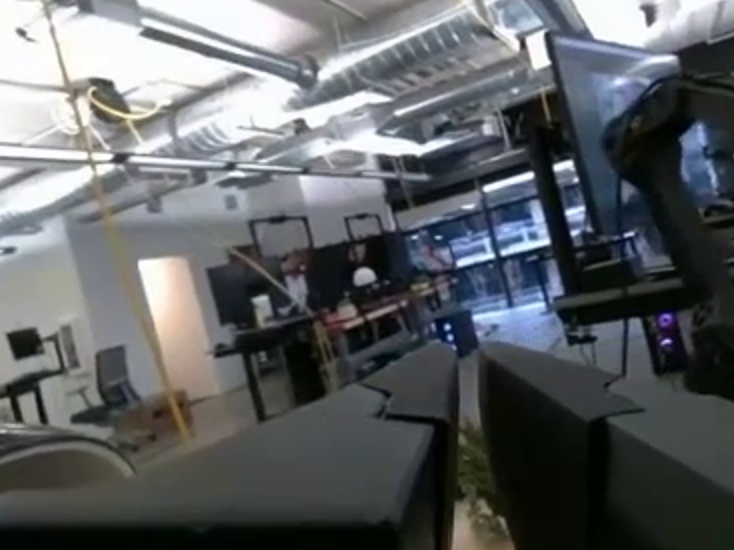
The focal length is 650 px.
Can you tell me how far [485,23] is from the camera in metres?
4.377

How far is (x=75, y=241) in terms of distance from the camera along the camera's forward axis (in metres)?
5.683

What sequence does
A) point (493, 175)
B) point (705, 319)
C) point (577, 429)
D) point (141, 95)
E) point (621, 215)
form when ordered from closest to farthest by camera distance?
point (577, 429), point (705, 319), point (621, 215), point (141, 95), point (493, 175)

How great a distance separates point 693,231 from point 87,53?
415.6cm

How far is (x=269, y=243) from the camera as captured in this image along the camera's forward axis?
5398mm

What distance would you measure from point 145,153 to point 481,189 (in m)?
2.723

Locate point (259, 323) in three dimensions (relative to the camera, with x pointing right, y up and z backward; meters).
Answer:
(-0.761, -0.340, -4.679)

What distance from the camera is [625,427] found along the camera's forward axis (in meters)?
0.060

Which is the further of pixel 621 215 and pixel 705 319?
pixel 621 215

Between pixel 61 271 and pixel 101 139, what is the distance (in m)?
1.250

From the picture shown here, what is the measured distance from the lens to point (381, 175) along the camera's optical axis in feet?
17.986

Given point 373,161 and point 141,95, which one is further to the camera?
point 373,161

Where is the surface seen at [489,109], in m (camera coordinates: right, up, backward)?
(1.071, 1.450, -5.568)

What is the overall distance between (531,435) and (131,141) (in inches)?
220.88

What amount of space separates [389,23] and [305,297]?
2.071 m

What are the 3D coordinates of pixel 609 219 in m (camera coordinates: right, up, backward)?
(0.489, 0.113, -1.278)

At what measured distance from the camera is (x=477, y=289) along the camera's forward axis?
5066 millimetres

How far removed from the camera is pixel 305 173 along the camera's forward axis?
5528 millimetres

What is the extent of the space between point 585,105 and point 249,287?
3.751 meters

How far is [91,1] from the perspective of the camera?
3.069m

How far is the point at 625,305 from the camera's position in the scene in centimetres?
127.2

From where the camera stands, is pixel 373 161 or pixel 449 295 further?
pixel 373 161

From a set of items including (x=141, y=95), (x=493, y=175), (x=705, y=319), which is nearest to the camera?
(x=705, y=319)
